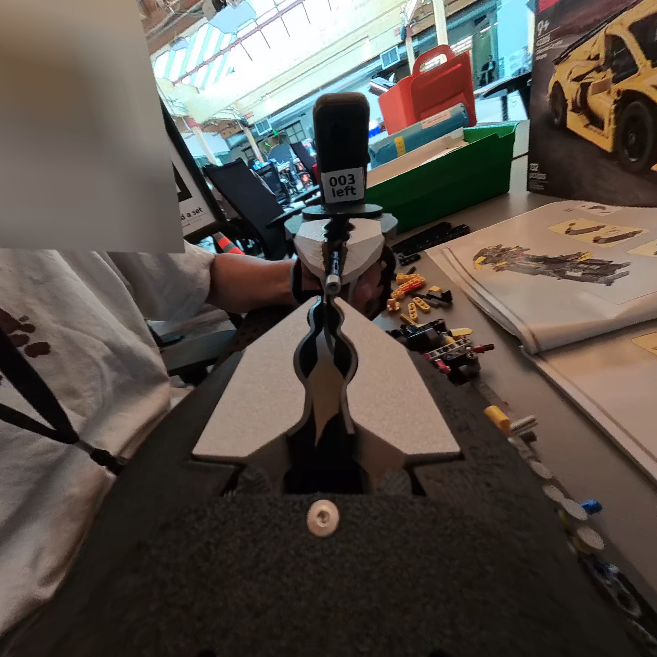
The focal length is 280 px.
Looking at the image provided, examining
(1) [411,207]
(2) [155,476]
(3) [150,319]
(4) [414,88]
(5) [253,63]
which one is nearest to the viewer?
(2) [155,476]

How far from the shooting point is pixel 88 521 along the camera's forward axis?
0.796 ft

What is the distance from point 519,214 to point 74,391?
58.8 centimetres

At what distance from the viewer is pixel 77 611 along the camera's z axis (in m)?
0.043

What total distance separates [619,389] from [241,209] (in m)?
1.421

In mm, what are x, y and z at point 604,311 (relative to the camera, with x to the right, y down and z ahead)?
(201, -12, 200)

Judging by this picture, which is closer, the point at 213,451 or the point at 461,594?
the point at 461,594

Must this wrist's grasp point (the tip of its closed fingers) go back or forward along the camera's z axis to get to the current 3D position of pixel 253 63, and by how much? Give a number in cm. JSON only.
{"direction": "forward", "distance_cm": 475.6}

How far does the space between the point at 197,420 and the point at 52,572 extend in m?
0.285

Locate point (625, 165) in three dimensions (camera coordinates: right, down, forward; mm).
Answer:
(326, -178, 302)

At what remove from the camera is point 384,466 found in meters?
0.067

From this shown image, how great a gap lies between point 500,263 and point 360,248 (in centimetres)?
24.1

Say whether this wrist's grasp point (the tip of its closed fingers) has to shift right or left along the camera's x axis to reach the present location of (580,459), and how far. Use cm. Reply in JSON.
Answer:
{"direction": "right", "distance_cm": 14.0}

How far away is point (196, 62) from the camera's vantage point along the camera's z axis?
457.2 cm

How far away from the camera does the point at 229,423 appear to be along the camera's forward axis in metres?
0.071

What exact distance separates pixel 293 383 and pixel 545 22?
1.775ft

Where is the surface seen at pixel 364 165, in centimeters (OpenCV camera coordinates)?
(3.2, -14.5, 24.5)

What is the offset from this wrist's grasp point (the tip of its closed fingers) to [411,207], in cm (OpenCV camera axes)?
(15.2, -20.5, 34.9)

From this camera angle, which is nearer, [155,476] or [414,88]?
[155,476]

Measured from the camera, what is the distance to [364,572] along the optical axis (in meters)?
0.043

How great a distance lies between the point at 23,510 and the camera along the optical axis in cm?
21.2

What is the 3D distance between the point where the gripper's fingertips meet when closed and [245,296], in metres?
0.301

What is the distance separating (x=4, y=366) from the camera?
0.206 m

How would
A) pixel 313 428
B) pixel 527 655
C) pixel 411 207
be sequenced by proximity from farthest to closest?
1. pixel 411 207
2. pixel 313 428
3. pixel 527 655

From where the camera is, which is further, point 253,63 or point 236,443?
point 253,63

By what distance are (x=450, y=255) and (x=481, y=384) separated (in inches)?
9.51

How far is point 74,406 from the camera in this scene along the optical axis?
0.252 meters
